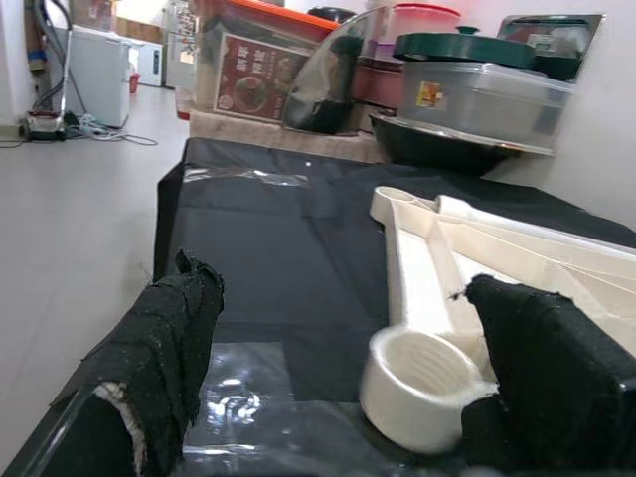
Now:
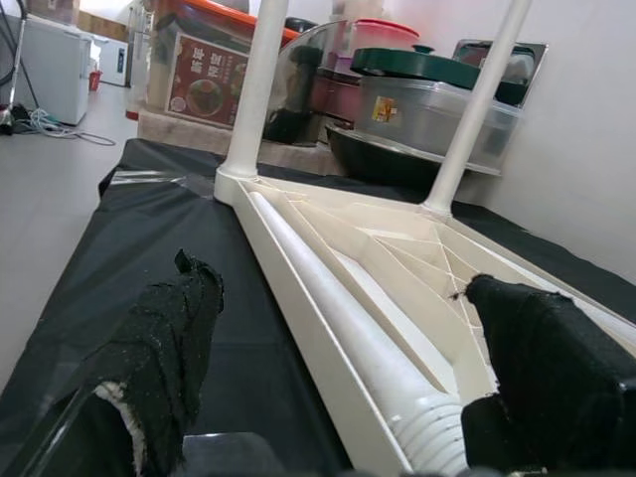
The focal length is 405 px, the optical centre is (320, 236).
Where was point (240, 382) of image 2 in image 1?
[341, 358]
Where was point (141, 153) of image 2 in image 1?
[203, 151]
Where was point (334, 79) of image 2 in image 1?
[374, 67]
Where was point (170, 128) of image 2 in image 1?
[219, 126]
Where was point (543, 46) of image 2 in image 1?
[599, 16]
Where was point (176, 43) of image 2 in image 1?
[222, 43]
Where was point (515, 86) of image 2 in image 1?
[567, 61]
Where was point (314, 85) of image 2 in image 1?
[355, 75]
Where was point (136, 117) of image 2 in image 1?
[187, 117]
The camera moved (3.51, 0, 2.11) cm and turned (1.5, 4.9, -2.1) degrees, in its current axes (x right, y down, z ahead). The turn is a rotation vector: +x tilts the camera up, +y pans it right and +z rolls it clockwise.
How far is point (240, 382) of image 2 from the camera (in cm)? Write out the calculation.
Same point in image 1: (341, 358)
Lens distortion: small
Corrected for the turn = (341, 358) rotated by (-1.5, -4.9, 2.1) degrees = (302, 370)
Parallax in x = 302 - 240 = 62 px
Pixels from centre = 302 - 320 = -18 px
Depth = (focal length × move right - pixels from centre × move ahead) / parallax = (405 × 3.51 - (-18) × 2.11) / 62 = (1421.55 - (-37.98)) / 62 = 1459.53 / 62 = 23.5 cm
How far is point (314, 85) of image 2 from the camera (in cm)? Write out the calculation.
Same point in image 1: (355, 75)
Lens distortion: small
Corrected for the turn = (355, 75) rotated by (-1.5, -4.9, 2.1) degrees = (326, 89)
Parallax in x = 326 - 314 = 12 px
Pixels from centre = 326 - 320 = 6 px
Depth = (focal length × move right - pixels from centre × move ahead) / parallax = (405 × 3.51 - 6 × 2.11) / 12 = (1421.55 - 12.66) / 12 = 1408.89 / 12 = 117.4 cm
